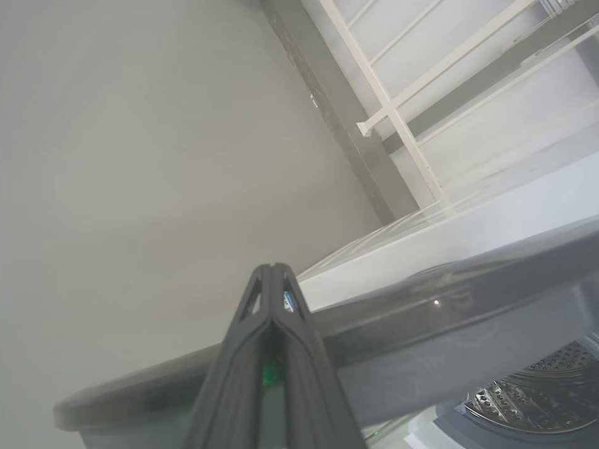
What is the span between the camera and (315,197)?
40.42 inches

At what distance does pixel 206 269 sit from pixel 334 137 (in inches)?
30.71

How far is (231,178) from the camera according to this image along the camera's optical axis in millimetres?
837

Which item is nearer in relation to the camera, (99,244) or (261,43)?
(99,244)

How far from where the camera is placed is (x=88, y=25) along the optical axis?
0.746 m

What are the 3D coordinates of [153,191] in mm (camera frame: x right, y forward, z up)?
(-339, 685, 76)

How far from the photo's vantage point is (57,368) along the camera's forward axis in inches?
18.31

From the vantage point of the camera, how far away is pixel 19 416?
1.360 ft

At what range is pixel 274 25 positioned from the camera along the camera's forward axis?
1231 mm

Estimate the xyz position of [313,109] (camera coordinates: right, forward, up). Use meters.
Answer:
(0.058, 1.227, 0.466)

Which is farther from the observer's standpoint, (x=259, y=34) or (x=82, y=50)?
(x=259, y=34)

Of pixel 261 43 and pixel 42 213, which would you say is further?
pixel 261 43

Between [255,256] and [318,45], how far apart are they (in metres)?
0.963

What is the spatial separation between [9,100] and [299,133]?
815 millimetres

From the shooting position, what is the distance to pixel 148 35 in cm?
85.7

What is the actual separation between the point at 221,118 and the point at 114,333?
2.126 feet

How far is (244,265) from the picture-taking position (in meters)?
0.756

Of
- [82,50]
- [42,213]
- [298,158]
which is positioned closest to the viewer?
[42,213]

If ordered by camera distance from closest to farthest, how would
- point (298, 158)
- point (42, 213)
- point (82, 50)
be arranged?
1. point (42, 213)
2. point (82, 50)
3. point (298, 158)

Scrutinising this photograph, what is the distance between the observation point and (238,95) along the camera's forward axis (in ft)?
3.248

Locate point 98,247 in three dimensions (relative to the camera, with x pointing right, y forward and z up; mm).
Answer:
(-395, 572, -46)

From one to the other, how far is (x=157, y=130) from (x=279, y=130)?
16.83 inches

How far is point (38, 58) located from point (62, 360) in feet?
2.186
